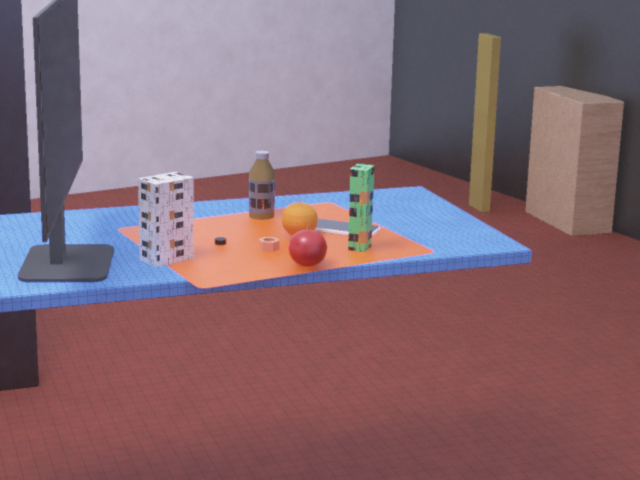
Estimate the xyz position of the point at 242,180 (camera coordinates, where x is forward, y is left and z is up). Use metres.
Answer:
(6.302, 0.394, 0.302)

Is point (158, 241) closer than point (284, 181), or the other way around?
point (158, 241)

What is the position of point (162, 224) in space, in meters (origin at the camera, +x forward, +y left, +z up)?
(2.435, 0.309, 0.030)

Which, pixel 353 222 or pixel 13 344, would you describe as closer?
pixel 353 222

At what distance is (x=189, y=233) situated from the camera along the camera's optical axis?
2487 millimetres

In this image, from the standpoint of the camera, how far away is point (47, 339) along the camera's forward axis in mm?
4147

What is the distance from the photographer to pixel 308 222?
2642mm

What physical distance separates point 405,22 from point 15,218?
4.197 m

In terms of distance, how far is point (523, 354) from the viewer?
411.6cm

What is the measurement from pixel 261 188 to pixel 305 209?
0.173 meters

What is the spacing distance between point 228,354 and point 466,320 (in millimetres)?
900

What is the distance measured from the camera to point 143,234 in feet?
8.082

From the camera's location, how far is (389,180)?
637.4cm

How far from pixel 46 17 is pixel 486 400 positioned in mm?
2088

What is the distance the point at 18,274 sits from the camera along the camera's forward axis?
7.739 feet

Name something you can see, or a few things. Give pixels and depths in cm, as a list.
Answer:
- monitor (59, 150): 229.1 cm
- box (166, 219): 243.9 cm

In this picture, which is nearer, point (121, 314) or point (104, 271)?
point (104, 271)

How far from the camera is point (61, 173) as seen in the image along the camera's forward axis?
2.321 meters
